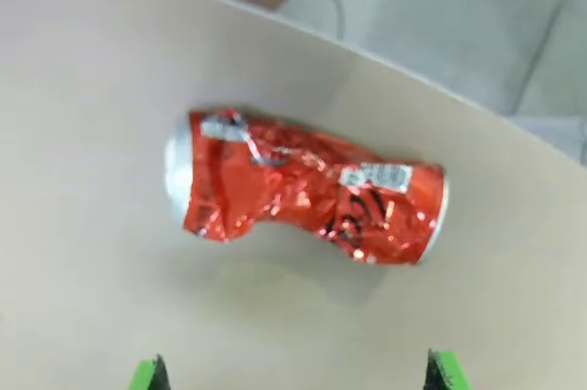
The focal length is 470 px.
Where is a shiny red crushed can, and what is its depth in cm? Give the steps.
Pixel: (310, 187)
Endpoints: (164, 163), (443, 218)
Size in pixels = sqrt((443 - 164)^2 + (218 - 163)^2) = 284 px
Real size ≈ 12.2 cm
Distance = focal length * real size / size in pixels = 470 * 12.2 / 284 = 20.2 cm
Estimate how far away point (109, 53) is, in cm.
21.8
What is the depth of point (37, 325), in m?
0.24
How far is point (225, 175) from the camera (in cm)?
18.9
